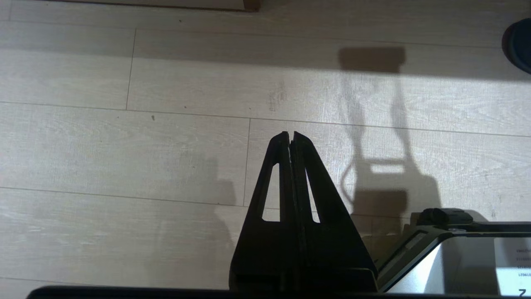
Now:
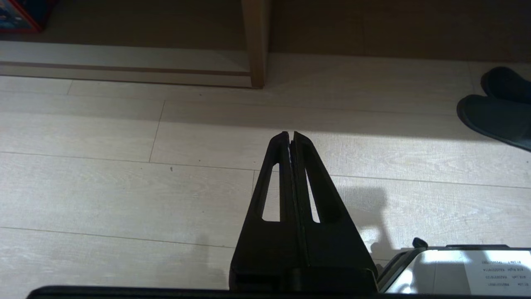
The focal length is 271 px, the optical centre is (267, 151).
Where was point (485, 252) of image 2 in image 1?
[523, 240]
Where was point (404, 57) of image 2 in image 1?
out of view
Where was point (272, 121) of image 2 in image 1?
[272, 56]
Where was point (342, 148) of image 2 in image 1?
[355, 91]
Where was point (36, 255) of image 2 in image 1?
[18, 214]
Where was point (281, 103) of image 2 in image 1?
[282, 31]
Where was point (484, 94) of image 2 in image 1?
out of view
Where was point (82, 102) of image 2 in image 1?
[31, 32]
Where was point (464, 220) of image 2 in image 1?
[484, 175]
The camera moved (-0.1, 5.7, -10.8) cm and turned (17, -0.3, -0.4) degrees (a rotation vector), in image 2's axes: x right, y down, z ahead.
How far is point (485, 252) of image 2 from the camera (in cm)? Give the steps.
Same point in image 1: (523, 240)
Lens distortion: small
Corrected for the turn = (523, 240) rotated by (-17, 0.3, 0.4) degrees = (567, 345)
Shift in y = 345 - 252 = 93 px
Pixels from centre = 345 - 151 = 194 px
Depth = (focal length * move down - pixels from centre * move ahead) / shift = (271 * 5.7 - 194 * (-10.8)) / 93 = (1544.7 - (-2095.2)) / 93 = 3639.9 / 93 = 39.1 cm
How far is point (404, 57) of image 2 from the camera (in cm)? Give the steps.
Same point in image 1: out of view, so can't triangulate
Depth ~ 82.1 cm
